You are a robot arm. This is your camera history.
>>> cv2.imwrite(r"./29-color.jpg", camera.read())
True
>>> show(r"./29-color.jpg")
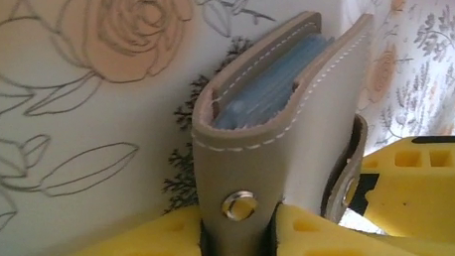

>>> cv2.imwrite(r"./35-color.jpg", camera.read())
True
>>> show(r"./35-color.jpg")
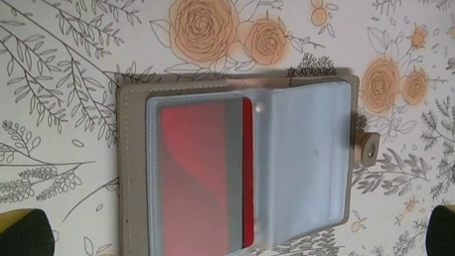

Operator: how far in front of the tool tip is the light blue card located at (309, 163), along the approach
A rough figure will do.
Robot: Roughly 12 cm.
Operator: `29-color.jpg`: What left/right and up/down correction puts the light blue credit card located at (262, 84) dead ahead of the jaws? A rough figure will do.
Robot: Right by 1 cm / up by 3 cm.
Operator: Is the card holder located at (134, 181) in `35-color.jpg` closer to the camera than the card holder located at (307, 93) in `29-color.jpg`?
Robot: No.
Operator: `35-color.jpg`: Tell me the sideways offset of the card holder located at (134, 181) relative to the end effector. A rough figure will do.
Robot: Left by 5 cm.
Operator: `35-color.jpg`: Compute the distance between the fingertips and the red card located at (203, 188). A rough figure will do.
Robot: Roughly 11 cm.
